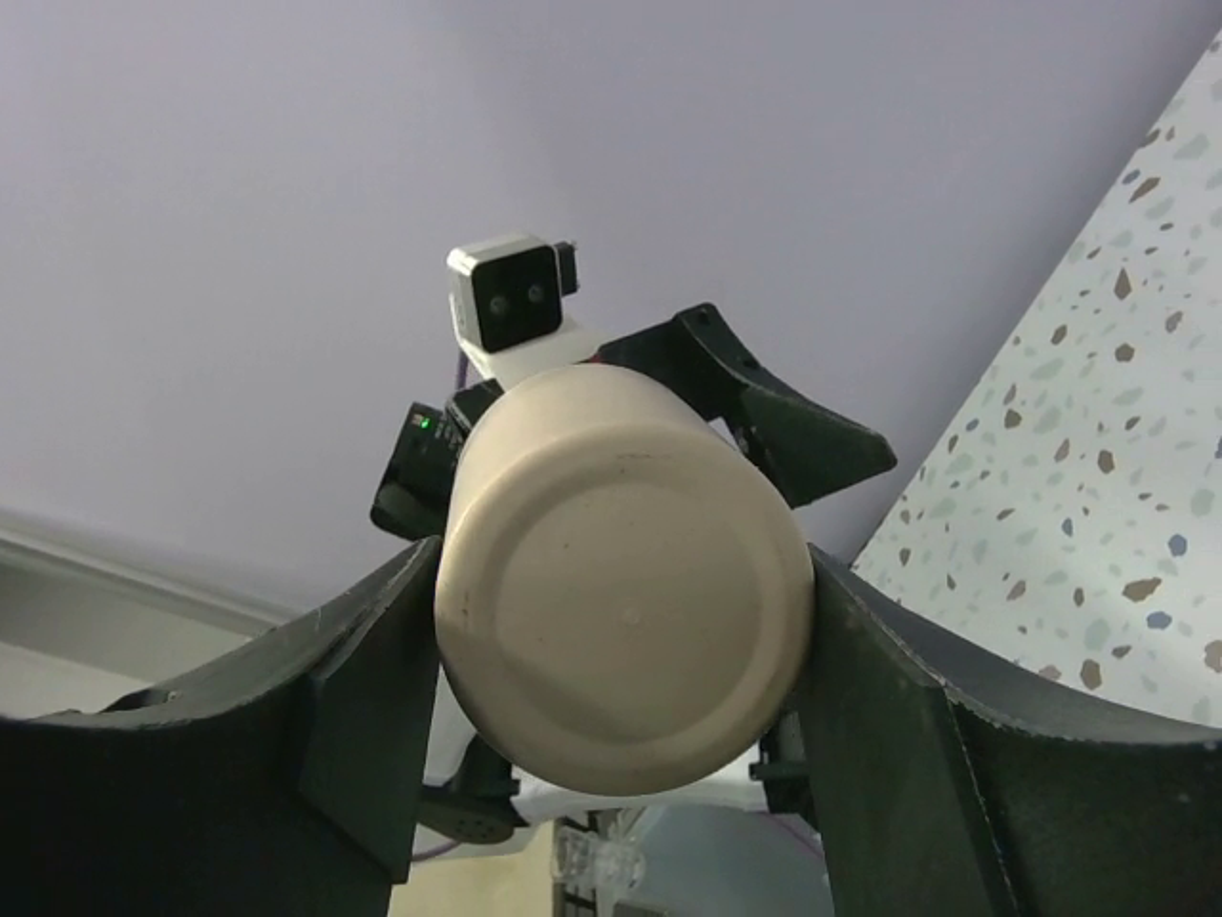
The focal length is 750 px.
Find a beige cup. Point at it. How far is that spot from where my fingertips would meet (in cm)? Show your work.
Where the fingertips would meet: pixel (619, 560), depth ≈ 14.9 cm
Beige cup: pixel (625, 581), depth ≈ 11.7 cm
Forward = object depth - fingertip depth = 11.7 - 14.9 = -3.2 cm
Right of the fingertips ≈ 0.1 cm
Down from the fingertips ≈ -0.1 cm
Straight-line distance = √(forward² + right² + down²) = √((-3.2)² + 0.1² + (-0.1)²) = 3.2 cm
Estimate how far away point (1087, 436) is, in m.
0.585
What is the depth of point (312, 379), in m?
0.703
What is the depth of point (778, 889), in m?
0.718
